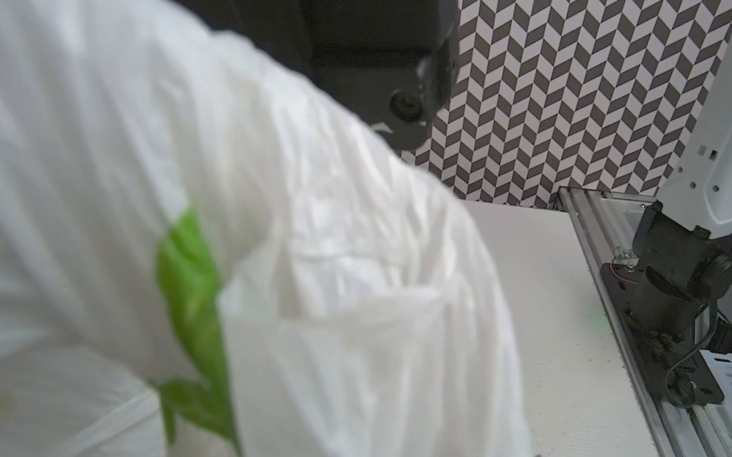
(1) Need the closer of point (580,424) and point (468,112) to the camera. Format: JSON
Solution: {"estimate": "point (580,424)"}
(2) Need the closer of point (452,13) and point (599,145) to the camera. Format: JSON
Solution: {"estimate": "point (452,13)"}
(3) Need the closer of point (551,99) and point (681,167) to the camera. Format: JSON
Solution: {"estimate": "point (681,167)"}
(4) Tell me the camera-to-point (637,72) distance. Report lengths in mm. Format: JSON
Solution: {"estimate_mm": 574}
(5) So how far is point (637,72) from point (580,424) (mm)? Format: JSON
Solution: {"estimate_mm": 472}
